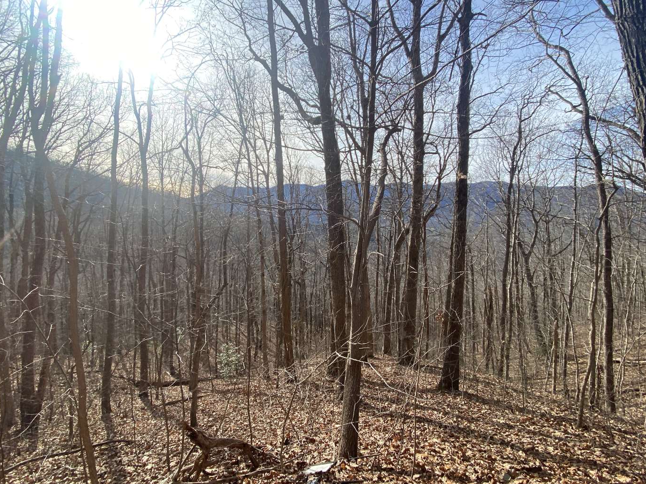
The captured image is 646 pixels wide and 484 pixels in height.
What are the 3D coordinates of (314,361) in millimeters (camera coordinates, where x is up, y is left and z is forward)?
(-1815, 117, 5837)

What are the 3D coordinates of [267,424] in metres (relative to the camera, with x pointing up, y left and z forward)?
(-3.34, 1.01, 7.08)

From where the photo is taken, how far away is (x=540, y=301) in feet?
70.7

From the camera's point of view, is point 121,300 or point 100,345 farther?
point 100,345

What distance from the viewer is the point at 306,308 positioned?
1784cm

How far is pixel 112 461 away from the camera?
6571mm

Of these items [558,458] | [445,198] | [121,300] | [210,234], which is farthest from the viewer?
[210,234]

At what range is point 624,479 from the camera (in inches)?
153

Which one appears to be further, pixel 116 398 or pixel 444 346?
pixel 116 398

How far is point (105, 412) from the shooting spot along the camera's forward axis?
375 inches

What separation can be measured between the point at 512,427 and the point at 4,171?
641 inches

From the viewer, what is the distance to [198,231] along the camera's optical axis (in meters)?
7.80

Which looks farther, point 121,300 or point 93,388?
point 93,388

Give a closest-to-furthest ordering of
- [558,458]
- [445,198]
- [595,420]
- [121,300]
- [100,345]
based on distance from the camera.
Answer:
[558,458] → [595,420] → [121,300] → [100,345] → [445,198]

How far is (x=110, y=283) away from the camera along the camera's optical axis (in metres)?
10.5

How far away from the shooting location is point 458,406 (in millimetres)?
7124

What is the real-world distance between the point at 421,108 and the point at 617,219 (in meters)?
11.6

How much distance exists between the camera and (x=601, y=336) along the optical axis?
9587mm

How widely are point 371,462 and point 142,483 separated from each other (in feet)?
10.9

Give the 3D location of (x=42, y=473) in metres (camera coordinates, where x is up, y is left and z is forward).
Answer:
(-3.64, 4.40, 6.17)

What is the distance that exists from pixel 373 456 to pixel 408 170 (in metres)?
6.79

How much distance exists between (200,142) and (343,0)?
1033 centimetres

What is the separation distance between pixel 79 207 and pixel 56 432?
825 centimetres
